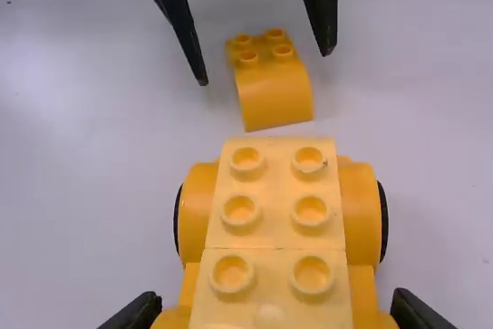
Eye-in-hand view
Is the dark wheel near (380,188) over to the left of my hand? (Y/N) N
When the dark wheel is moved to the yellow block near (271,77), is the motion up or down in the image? up
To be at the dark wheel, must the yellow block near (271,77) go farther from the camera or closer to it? closer
